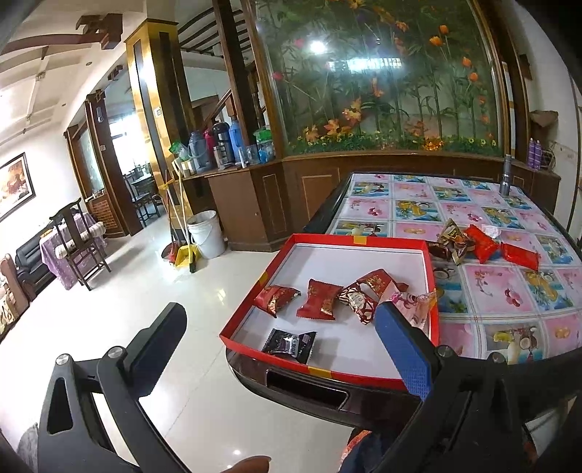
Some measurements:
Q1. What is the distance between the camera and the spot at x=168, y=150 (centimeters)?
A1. 179.8 cm

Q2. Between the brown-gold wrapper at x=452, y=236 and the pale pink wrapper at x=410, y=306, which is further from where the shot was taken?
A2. the brown-gold wrapper

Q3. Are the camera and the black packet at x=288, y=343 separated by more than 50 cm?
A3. no

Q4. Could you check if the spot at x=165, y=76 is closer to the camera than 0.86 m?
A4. no

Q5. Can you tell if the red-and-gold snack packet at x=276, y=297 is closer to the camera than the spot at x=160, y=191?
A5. yes

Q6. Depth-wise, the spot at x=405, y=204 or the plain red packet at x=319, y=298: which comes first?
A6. the plain red packet at x=319, y=298

